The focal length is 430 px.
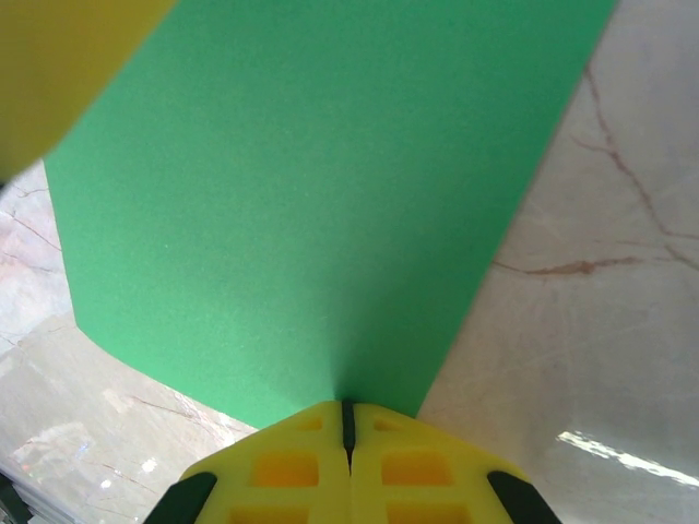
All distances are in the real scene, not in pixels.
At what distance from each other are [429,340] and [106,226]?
0.255 ft

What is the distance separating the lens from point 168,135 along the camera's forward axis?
0.253ft

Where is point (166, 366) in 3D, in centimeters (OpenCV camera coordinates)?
(-4.9, 2.8, 11.8)

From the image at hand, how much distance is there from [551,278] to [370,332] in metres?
0.032

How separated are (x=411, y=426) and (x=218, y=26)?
0.073 m

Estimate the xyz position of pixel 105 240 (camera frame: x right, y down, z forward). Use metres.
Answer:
(-0.057, -0.005, 0.102)

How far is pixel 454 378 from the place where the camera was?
0.246ft

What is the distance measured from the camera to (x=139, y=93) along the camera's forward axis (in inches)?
2.98

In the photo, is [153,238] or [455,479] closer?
[455,479]

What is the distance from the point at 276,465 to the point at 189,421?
0.070m

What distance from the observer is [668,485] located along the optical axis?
2.59 inches

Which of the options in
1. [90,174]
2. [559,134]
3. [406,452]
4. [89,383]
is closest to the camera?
[559,134]

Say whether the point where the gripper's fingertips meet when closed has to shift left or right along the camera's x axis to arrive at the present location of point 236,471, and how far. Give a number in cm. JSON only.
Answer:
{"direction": "left", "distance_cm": 1.8}

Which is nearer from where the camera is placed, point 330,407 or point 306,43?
point 306,43

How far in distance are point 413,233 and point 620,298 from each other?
0.029m

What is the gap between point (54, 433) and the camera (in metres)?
0.201

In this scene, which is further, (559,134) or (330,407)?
(330,407)

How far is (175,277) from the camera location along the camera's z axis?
9.7cm

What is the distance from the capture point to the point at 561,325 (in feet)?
0.201

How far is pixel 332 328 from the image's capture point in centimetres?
8.2

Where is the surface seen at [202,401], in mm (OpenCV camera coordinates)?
(-40, 38, 119)

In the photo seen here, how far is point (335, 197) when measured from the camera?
2.67 inches

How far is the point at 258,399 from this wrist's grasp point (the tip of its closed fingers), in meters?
0.026

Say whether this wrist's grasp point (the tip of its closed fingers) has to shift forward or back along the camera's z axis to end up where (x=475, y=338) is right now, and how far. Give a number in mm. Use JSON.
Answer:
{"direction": "back", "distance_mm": 24}

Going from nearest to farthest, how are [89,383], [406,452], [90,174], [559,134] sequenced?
[559,134] < [406,452] < [90,174] < [89,383]

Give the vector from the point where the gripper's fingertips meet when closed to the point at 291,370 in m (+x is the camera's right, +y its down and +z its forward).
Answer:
(-0.013, -0.012, 0.001)

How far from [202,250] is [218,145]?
24 millimetres
